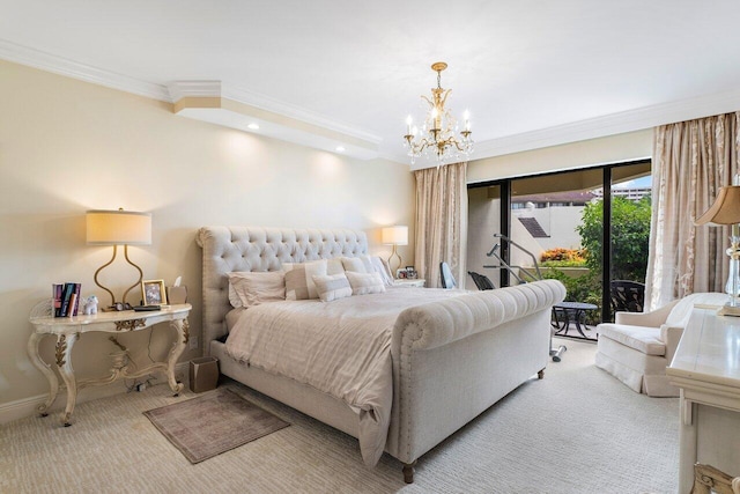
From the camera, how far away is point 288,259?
404 centimetres

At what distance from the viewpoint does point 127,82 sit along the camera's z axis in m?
3.15

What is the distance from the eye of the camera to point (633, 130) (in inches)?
157

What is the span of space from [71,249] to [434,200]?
4.51 m

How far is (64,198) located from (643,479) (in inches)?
166

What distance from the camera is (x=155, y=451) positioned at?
7.20 feet

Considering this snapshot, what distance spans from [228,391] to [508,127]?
4.18m

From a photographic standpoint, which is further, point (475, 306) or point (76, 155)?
point (76, 155)

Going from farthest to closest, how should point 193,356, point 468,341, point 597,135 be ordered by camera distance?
1. point 597,135
2. point 193,356
3. point 468,341

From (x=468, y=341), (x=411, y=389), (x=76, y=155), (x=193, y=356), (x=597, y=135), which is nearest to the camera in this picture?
(x=411, y=389)

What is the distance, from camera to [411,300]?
131 inches

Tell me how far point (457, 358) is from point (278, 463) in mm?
1197

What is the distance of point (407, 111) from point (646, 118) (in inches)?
99.0

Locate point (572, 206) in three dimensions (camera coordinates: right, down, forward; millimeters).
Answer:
(2720, -542, 4930)

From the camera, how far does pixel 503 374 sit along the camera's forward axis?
276cm

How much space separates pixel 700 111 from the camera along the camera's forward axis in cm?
358

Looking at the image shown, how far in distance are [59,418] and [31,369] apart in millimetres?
435

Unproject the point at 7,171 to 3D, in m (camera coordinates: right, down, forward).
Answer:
(-2.58, -0.54, 2.62)

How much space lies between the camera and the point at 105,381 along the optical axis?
9.06ft

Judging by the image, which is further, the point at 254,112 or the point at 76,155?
the point at 254,112

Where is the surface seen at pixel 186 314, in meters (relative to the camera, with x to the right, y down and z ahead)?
(-1.49, 0.55, 3.00)

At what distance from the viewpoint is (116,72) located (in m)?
3.04

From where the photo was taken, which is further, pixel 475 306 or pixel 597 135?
pixel 597 135
